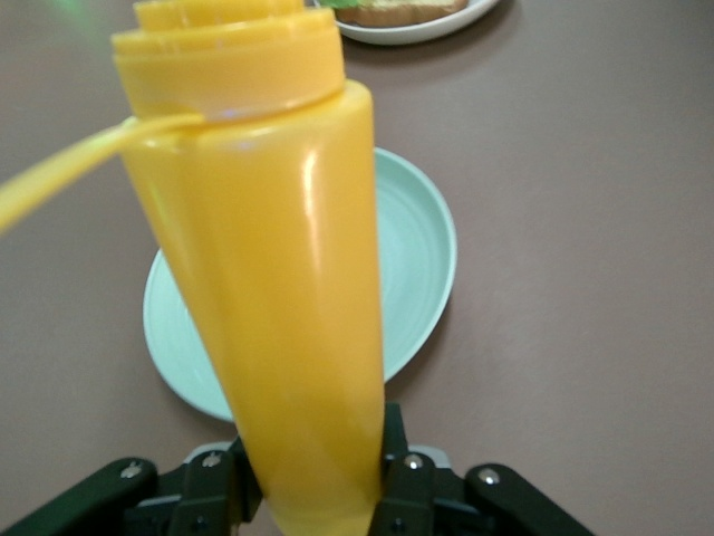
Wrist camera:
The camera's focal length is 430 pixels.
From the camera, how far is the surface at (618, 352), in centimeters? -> 22.2cm
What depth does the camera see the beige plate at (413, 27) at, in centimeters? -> 37.2cm
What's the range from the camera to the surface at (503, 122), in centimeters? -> 32.3cm
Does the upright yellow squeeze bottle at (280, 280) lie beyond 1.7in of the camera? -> Yes
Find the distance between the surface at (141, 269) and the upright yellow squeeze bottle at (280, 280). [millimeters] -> 297mm
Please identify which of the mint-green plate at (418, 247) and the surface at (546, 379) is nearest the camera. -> The surface at (546, 379)
